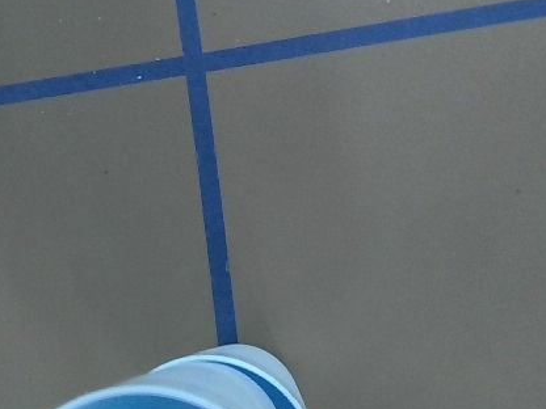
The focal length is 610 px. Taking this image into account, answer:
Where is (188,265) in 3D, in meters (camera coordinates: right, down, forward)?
(-0.042, 0.030, 0.297)

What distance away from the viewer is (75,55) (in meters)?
0.30

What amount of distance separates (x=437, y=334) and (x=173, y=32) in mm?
196

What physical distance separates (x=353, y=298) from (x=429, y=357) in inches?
1.74

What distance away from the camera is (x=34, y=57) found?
1.006ft

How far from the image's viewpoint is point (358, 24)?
296 mm

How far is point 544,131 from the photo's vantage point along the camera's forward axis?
0.947 ft

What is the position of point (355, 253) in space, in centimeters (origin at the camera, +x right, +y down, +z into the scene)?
(3.9, 2.4, 29.2)

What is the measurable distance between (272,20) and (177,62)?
52 mm

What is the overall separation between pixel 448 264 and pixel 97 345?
0.17 m

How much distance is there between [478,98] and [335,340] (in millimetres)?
133

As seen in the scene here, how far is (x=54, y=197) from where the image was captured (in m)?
0.30

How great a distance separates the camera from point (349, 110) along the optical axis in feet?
0.97

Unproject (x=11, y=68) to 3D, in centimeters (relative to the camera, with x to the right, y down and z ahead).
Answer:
(-13.6, -7.1, 30.7)

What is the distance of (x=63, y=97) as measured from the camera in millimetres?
305

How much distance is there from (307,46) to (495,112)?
3.72 inches

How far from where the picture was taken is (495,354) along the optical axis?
286mm

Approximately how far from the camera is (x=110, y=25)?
11.99 inches
